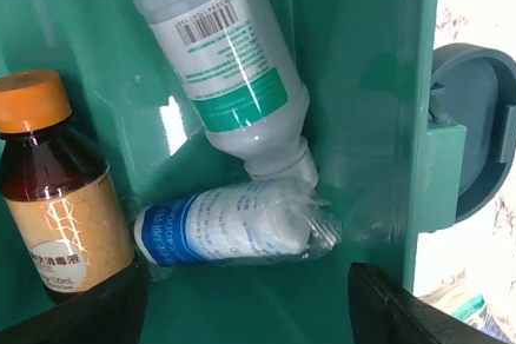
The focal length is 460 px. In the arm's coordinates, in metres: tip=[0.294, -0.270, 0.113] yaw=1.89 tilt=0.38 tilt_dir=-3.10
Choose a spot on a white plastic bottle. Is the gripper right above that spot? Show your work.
White plastic bottle: at (207, 11)
Going straight down, the gripper lands at: (241, 224)
Offset right in the picture ≈ -0.009 m
Offset up in the picture ≈ 0.075 m
Picture right, in the arm's axes = (cos(yaw), sin(yaw)) = (cos(1.89), sin(1.89)) = (-0.314, 0.949)
Picture up, in the arm's axes = (-sin(yaw), cos(yaw)) = (-0.949, -0.314)
Move = offset right × picture right + offset up × picture up = -0.009 × (-0.314, 0.949) + 0.075 × (-0.949, -0.314) = (-0.068, -0.032) m
New position = tip + move = (0.294, -0.270) + (-0.068, -0.032) = (0.226, -0.302) m
Length of the move = √((-0.068)² + (-0.032)²) = 0.075 m
Lined up (within 0.02 m)? 0.075 ≥ 0.02, so no
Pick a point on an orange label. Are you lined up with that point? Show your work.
Orange label: at (75, 237)
Going straight down, the gripper lands at: (241, 224)
Offset right in the picture ≈ -0.069 m
Offset up in the picture ≈ -0.013 m
Picture right, in the arm's axes = (cos(yaw), sin(yaw)) = (cos(1.89), sin(1.89)) = (-0.314, 0.949)
Picture up, in the arm's axes = (-sin(yaw), cos(yaw)) = (-0.949, -0.314)
Move = offset right × picture right + offset up × picture up = -0.069 × (-0.314, 0.949) + (-0.013) × (-0.949, -0.314) = (0.034, -0.061) m
New position = tip + move = (0.294, -0.270) + (0.034, -0.061) = (0.328, -0.331) m
Length of the move = √(0.034² + (-0.061)²) = 0.070 m
Lined up (within 0.02 m)? 0.070 ≥ 0.02, so no
